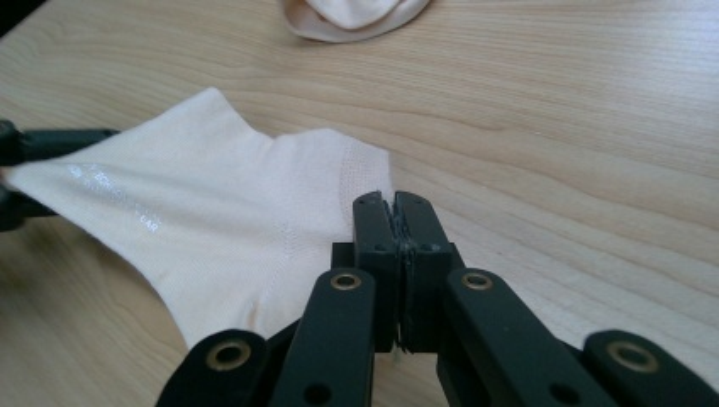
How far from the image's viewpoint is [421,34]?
0.638 ft

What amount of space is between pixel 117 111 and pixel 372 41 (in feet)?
0.559

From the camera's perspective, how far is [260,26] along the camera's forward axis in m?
0.242

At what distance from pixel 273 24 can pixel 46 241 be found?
18.1 cm

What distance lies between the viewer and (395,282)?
0.078 m

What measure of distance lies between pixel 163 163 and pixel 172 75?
14.5cm

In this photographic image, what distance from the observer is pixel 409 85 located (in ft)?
0.586

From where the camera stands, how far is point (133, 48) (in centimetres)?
27.6

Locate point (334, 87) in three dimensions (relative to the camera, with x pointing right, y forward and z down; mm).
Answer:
(-12, 192, -60)

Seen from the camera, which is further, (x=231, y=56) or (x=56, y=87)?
(x=56, y=87)

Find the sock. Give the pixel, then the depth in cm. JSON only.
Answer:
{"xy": [195, 229], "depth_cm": 10.4}

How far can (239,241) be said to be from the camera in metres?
0.099

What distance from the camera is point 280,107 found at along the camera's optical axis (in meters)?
0.196

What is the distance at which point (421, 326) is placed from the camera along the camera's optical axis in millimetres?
78

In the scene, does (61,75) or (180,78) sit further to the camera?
(61,75)

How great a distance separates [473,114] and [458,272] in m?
0.105

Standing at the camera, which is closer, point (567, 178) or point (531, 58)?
point (567, 178)

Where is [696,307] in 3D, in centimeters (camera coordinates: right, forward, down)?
(9.7, 10.5, 3.0)
